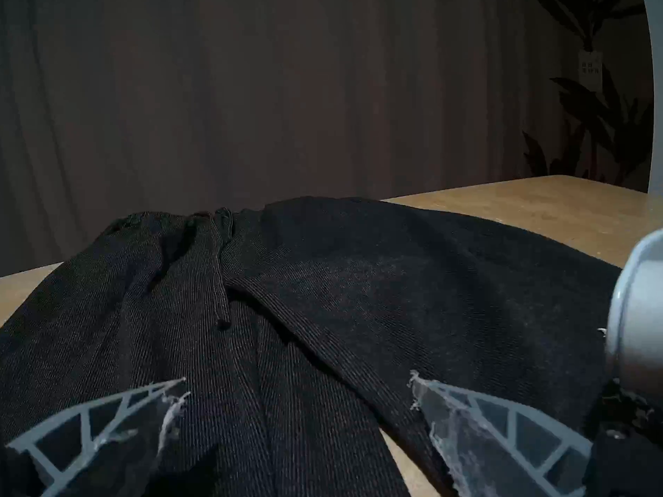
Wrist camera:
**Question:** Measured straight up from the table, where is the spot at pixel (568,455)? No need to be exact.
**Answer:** approximately 5 cm

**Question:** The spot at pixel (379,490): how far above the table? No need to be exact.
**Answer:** approximately 0 cm

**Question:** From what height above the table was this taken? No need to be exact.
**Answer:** approximately 11 cm

